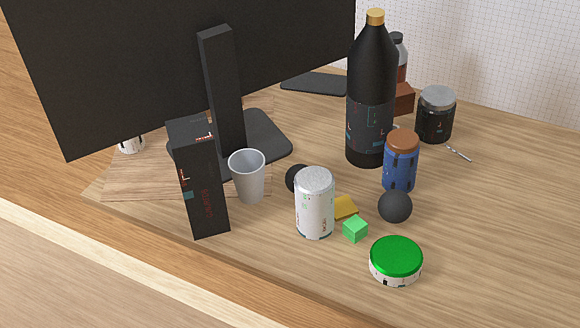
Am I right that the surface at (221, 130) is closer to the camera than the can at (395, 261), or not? No.
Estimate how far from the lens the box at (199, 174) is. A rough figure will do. 942mm.
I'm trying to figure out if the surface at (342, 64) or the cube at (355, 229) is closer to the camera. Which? The cube at (355, 229).
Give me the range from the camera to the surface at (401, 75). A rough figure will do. 1266mm.
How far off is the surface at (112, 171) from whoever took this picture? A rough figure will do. 1175mm.
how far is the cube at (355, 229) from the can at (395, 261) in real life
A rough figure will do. 92mm.
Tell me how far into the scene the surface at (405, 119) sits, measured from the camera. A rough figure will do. 1250mm.
